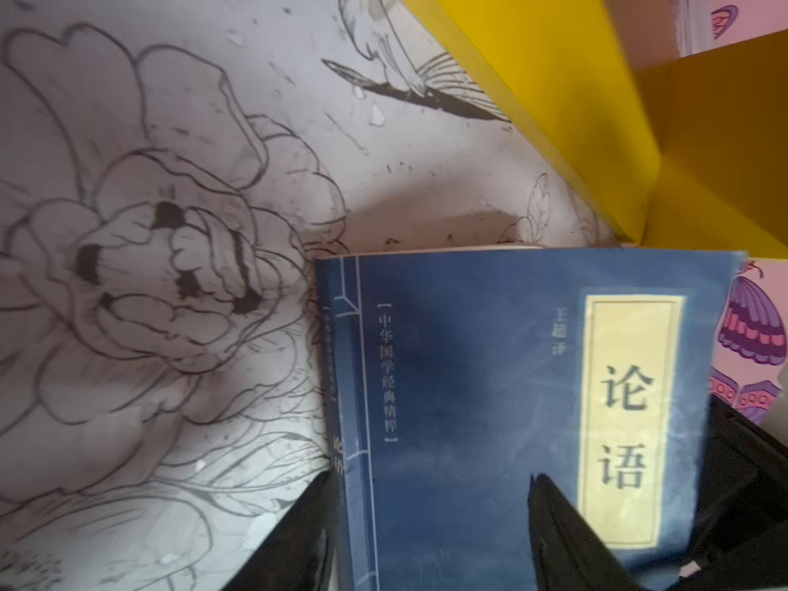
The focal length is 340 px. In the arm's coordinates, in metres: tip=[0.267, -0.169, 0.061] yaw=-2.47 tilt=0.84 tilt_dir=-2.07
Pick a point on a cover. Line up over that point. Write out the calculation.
Cover: at (465, 395)
Going straight down, the gripper lands at: (373, 457)
Gap right in the picture ≈ 0.021 m
Gap up in the picture ≈ 0.019 m
Picture right, in the arm's axes = (cos(yaw), sin(yaw)) = (cos(-2.47), sin(-2.47)) = (-0.783, -0.622)
Picture up, in the arm's axes = (-sin(yaw), cos(yaw)) = (0.622, -0.783)
Move = gap right · picture right + gap up · picture up = 0.021 · (-0.783, -0.622) + 0.019 · (0.622, -0.783) = (-0.005, -0.028) m
Goal = tip + move = (0.267, -0.169) + (-0.005, -0.028) = (0.262, -0.197) m
Distance to move = √((-0.005)² + (-0.028)²) = 0.028 m
Already lined up (within 0.02 m)? 0.028 ≥ 0.02, so no
